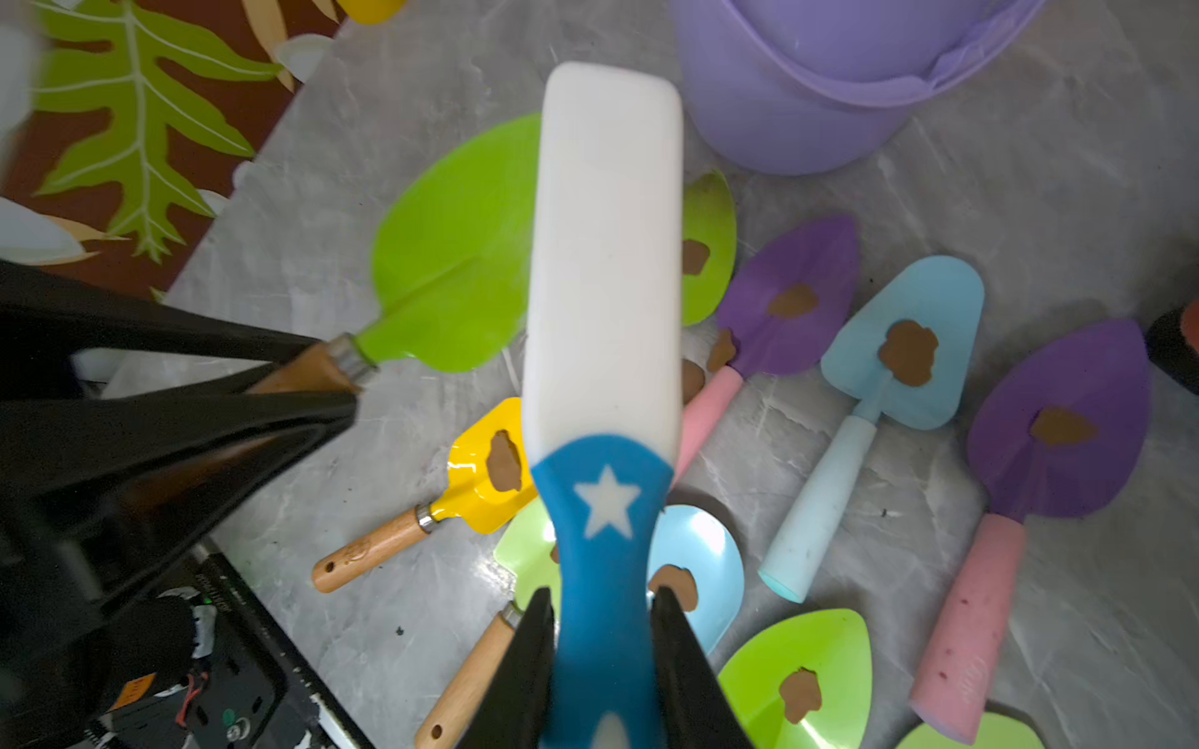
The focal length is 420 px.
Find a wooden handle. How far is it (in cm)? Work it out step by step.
Pixel: (401, 534)
Opposite edges: (313, 583), (419, 522)
Span in pixels = √((419 − 313)² + (583 − 522)²) = 122 px
Real span ≈ 8.0 cm
Distance = focal length × real span ÷ span in pixels = 420 × 8.0 ÷ 122 = 27.5 cm
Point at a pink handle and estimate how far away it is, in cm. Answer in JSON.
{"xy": [955, 672], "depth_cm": 19.5}
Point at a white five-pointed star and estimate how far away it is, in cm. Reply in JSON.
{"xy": [606, 495], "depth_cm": 8.0}
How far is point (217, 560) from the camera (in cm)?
35.5
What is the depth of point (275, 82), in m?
0.466
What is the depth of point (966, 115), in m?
0.274
